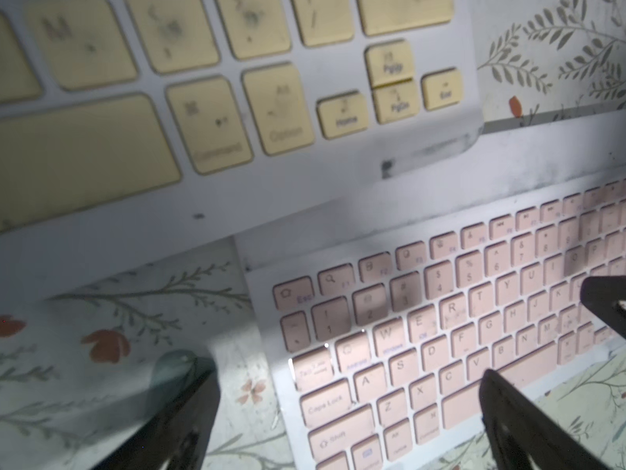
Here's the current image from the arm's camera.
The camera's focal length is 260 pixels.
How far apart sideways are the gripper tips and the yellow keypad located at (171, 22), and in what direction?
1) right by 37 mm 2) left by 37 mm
2
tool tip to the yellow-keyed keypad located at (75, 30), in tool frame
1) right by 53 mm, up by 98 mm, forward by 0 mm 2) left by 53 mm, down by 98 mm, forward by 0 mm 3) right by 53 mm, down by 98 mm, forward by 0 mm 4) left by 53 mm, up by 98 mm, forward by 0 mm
4
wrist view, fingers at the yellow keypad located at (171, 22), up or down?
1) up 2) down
1
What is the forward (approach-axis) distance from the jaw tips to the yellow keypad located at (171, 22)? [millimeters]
7 mm
